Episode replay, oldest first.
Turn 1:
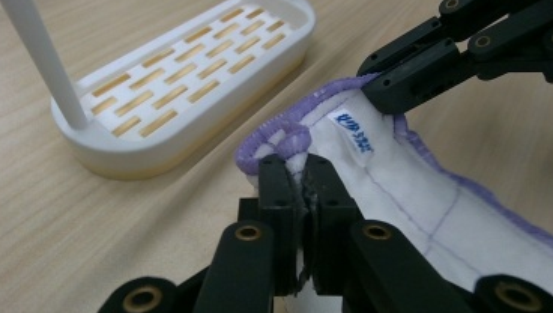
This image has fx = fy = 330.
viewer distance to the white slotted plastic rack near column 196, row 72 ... 18.1 centimeters
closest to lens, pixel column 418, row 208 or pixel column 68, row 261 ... pixel column 68, row 261
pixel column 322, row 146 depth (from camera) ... 11.8 centimeters
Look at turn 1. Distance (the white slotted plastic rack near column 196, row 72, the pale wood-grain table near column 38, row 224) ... 10.5 centimeters
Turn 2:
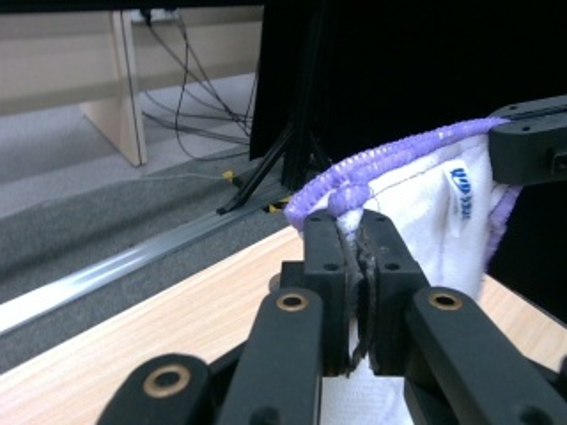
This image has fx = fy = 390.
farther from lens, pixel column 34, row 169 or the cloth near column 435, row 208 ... pixel column 34, row 169
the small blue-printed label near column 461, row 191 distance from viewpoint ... 12.9 centimeters
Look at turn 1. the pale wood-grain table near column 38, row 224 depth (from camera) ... 13.4 centimeters
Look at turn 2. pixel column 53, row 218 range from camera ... 137.0 centimeters
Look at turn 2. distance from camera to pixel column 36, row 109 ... 130.5 centimeters
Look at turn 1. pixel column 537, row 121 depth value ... 22.8 centimeters
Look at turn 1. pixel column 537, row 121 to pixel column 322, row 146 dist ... 19.7 centimeters
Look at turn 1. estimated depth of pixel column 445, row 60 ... 12.8 centimeters
